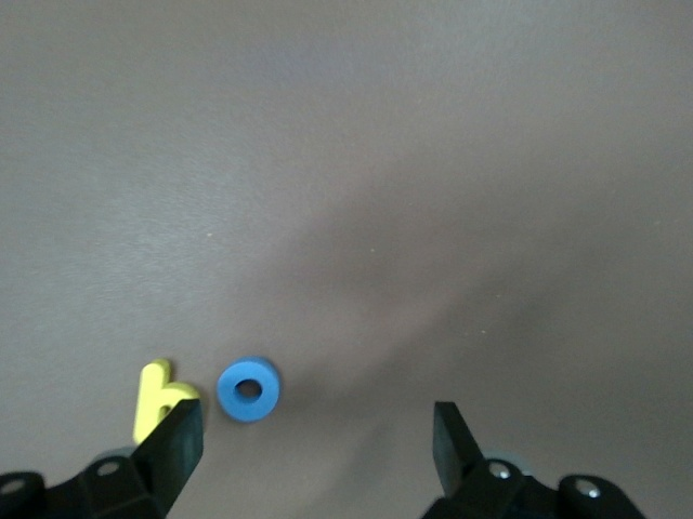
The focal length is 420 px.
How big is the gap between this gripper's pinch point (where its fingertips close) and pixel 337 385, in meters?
0.02

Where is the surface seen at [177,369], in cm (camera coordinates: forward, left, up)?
(17.5, 7.2, -4.5)

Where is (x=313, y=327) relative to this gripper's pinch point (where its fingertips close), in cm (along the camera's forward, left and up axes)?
(1.4, 0.4, 3.2)

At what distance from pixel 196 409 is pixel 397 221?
0.349 feet

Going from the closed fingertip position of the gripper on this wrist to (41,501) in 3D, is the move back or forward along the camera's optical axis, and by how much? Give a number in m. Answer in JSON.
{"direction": "back", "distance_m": 0.064}

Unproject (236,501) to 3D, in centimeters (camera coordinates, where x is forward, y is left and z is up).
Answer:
(17.9, 4.9, -10.4)

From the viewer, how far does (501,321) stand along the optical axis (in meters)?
0.18

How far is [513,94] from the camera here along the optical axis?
180 millimetres

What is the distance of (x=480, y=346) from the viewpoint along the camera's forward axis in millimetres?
184

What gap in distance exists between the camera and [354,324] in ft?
0.59

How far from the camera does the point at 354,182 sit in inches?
6.97

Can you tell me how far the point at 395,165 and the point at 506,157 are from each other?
0.05 metres

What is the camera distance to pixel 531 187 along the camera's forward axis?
0.598 feet

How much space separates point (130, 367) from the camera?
174 mm

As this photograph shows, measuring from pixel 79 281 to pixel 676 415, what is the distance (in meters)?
0.27

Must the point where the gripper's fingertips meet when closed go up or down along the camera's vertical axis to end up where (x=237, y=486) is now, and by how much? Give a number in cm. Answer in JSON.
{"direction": "down", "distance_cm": 3.7}

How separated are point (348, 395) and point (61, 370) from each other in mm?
120

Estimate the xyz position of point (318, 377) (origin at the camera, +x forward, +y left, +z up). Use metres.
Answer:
(0.179, 0.013, -0.050)

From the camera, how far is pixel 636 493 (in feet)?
0.63

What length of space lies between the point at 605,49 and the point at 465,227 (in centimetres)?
10.0

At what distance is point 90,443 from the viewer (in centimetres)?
17.4

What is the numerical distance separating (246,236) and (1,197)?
99mm
